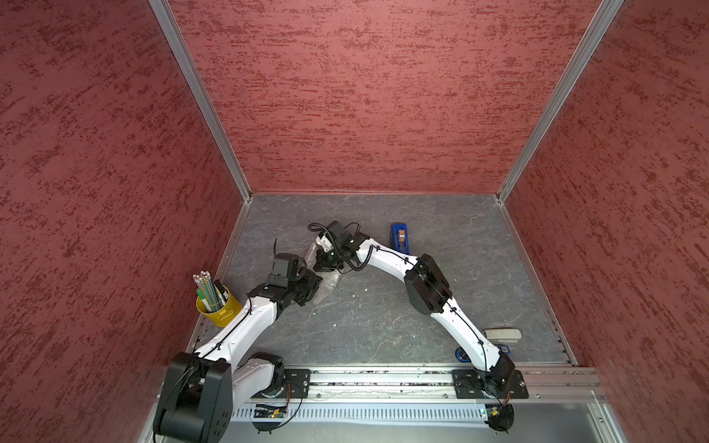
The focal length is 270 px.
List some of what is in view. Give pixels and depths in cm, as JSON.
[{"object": "clear bubble wrap sheet", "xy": [329, 279], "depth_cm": 93.6}, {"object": "bundle of pencils", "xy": [214, 296], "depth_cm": 80.4}, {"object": "aluminium mounting rail", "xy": [327, 384], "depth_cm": 76.6}, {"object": "blue tape dispenser", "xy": [400, 239], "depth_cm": 100.4}]
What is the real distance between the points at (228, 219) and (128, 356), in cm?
57.3
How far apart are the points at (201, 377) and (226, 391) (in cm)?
5.9
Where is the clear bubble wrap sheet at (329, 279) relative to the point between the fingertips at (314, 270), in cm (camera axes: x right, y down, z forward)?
5.9, 2.5, -3.2
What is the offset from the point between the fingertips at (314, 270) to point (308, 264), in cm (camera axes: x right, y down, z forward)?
-1.9, -2.2, -0.1
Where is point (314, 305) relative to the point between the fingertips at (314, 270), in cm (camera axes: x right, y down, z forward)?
1.7, 10.0, -8.4
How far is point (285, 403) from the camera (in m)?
0.726
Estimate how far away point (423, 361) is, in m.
0.798
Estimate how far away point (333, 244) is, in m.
0.823
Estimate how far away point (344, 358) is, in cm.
80.3
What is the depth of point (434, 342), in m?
0.832
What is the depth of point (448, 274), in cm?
98.6
